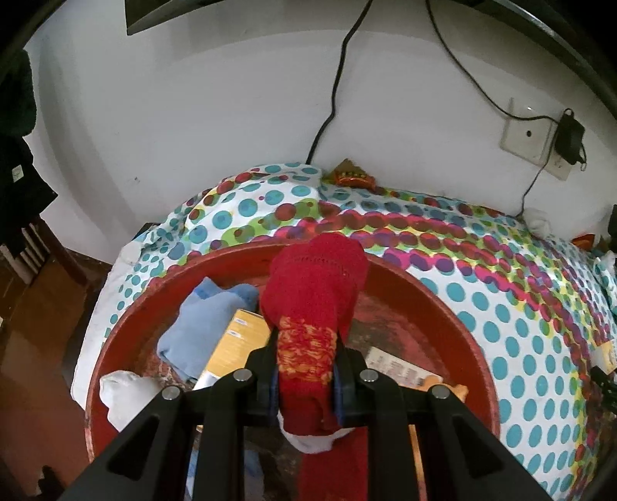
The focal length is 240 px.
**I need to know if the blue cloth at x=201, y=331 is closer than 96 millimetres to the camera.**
No

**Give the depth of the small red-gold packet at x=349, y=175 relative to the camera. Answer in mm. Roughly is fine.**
329

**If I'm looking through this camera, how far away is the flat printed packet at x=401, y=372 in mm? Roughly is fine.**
144

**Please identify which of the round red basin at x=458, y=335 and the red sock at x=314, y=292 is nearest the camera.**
red sock

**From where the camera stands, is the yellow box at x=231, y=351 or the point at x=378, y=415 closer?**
point at x=378, y=415

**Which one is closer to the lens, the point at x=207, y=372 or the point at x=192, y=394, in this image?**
point at x=192, y=394

